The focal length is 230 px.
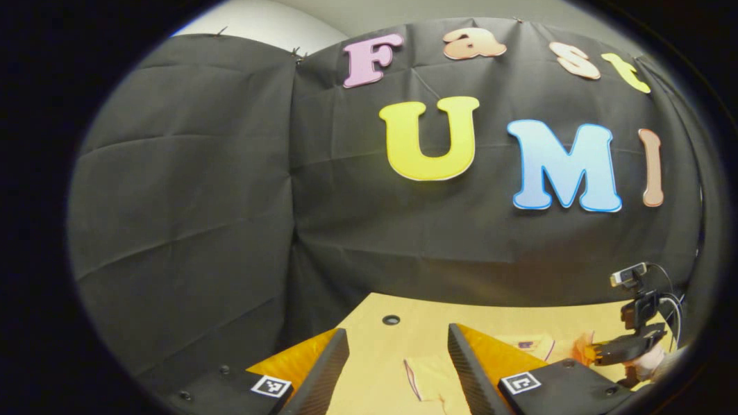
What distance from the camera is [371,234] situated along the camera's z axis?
1.628ft

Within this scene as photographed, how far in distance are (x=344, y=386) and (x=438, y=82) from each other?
0.640m

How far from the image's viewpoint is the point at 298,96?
562 millimetres

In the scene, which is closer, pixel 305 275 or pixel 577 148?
pixel 577 148

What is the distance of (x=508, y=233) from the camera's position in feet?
1.168

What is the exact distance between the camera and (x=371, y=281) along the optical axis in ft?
1.669

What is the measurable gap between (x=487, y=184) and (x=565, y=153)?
0.180 meters

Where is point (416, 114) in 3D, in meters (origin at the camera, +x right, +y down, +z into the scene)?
(0.091, -0.220, 0.416)

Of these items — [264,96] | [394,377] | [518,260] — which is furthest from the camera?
[264,96]

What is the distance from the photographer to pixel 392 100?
44.3 cm

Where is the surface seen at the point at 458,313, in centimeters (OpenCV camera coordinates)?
(18.0, 24.6, 38.0)

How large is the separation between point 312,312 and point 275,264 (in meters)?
0.212

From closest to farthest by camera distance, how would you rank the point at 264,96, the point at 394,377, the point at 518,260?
the point at 394,377
the point at 518,260
the point at 264,96

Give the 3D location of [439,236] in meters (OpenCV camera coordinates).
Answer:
(0.140, 0.065, 0.426)

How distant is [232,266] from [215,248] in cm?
6.7

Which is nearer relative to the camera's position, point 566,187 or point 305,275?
point 566,187

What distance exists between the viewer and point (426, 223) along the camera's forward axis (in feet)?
1.428

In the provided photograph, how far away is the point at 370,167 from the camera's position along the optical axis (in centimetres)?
48.0

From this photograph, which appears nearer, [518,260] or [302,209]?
[518,260]

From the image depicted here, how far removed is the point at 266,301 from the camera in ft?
1.654

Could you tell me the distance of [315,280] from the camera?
580mm

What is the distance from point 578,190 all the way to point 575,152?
8.3cm

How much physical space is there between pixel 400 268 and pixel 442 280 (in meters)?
0.099
